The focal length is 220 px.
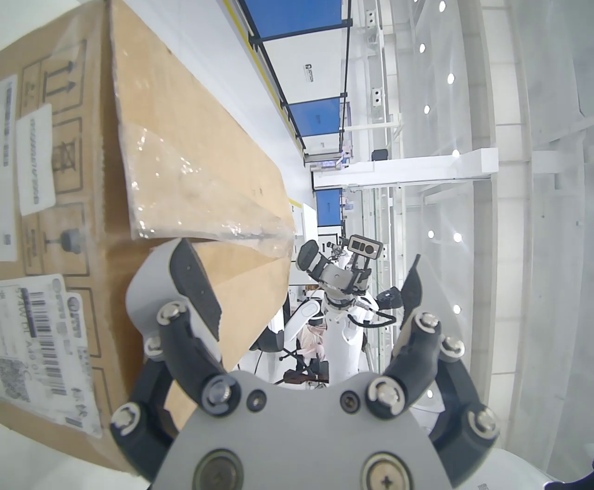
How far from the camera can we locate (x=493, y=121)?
3657 millimetres

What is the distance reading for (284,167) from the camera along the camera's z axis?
3822mm

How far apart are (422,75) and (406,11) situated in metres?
1.60

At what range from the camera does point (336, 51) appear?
8.425 ft

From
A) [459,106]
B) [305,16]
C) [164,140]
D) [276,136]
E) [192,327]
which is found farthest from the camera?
[459,106]

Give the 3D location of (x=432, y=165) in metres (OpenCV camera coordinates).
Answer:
(2.844, -1.748, 4.823)

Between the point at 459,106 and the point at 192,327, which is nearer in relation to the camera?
the point at 192,327

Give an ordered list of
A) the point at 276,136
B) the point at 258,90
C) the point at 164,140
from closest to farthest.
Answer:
1. the point at 164,140
2. the point at 258,90
3. the point at 276,136

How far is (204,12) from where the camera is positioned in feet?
5.01

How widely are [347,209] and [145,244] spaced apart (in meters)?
6.66

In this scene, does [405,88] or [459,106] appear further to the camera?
[405,88]

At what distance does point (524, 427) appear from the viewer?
336.0 cm

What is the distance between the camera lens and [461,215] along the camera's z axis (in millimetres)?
4822

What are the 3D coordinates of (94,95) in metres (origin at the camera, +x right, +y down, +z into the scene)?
(-0.090, -0.064, 0.088)

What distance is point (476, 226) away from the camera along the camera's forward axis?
4.52 m

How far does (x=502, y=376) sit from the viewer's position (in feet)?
12.78

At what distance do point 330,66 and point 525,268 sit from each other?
4662 mm

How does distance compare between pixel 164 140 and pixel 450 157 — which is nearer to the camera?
pixel 164 140

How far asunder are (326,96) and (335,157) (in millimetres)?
2340

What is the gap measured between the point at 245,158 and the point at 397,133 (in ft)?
20.56

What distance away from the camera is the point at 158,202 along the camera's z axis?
3.89 inches

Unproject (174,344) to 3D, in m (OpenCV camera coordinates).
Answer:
(-0.041, 0.031, 0.068)
